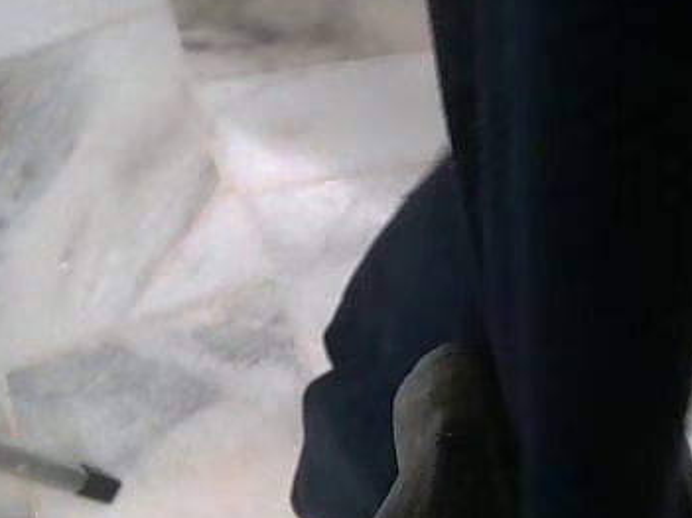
**How far from the camera would you say pixel (623,10) is?
(a) 17.1 cm
(b) 7.8 cm
(c) 3.6 cm**
b

**Depth of pixel (28,341) from the viewer?
(a) 132.4 cm
(b) 79.7 cm**
b

**Pixel (77,60): more than 60 cm from the lens or not?
(a) Yes
(b) No**
a

**How distant is pixel (150,345) from pixel (623,10)?
(a) 37.3 cm
(b) 73.7 cm
(c) 145.9 cm
(d) 18.8 cm**
b

**What's the length of the vector from pixel (64,440) to pixel (28,341)?
(a) 5.4 cm
(b) 2.8 cm
(c) 10.2 cm**
c

**From the camera, how far is pixel (38,260)?
(a) 43.3 cm
(b) 82.1 cm
(c) 155.5 cm**
b

**How far away does pixel (150,345) sit from the point where this was shot?
(a) 23.1 cm
(b) 51.8 cm
(c) 34.6 cm
(d) 77.7 cm**
d

